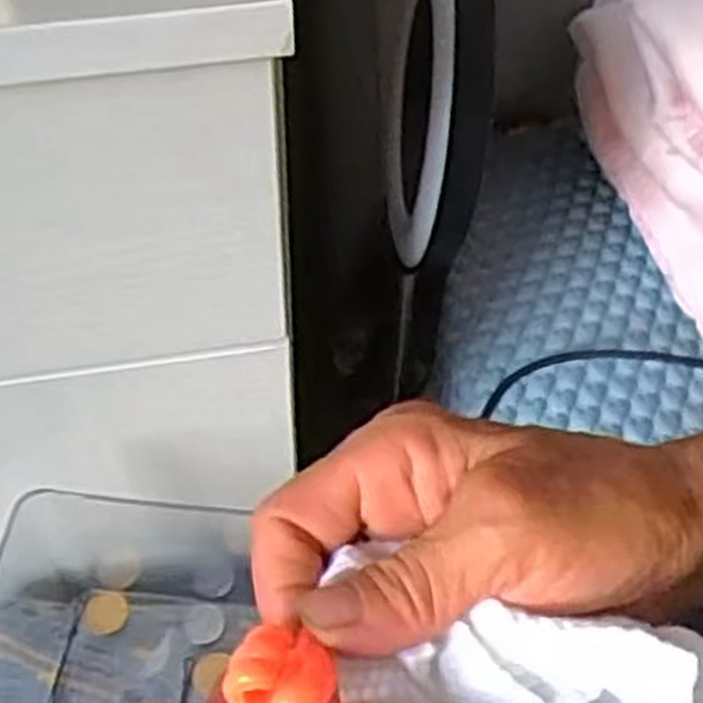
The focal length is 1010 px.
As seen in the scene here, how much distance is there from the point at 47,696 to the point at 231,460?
0.127 m

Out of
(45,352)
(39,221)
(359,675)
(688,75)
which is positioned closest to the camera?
(359,675)

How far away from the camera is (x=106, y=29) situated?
10.59 inches

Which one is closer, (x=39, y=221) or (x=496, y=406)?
(x=39, y=221)

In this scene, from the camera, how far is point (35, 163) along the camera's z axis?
1.005 feet

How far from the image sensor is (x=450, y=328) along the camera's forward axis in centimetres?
63.3

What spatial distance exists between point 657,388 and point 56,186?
0.390 meters

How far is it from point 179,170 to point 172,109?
0.086ft

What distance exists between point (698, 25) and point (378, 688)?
41.6cm

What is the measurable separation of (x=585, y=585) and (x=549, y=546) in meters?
0.015

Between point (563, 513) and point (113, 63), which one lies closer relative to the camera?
point (563, 513)

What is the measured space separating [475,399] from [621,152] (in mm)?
172

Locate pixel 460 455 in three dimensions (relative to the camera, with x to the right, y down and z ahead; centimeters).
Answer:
(2.7, 2.6, 25.2)

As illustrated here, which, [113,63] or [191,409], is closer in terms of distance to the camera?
[113,63]

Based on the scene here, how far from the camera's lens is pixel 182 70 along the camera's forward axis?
28.5 centimetres

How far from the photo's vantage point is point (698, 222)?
567mm

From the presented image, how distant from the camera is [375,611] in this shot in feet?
0.768

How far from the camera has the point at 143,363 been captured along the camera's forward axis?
39.1cm

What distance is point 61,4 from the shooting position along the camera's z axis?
0.288 m

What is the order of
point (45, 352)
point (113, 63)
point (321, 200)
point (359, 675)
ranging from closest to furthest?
1. point (359, 675)
2. point (113, 63)
3. point (45, 352)
4. point (321, 200)

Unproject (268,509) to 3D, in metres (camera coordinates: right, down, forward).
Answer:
(-0.021, 0.040, 0.253)

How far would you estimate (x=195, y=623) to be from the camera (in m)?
0.441

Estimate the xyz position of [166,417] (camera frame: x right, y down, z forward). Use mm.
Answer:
(-78, 28, 422)
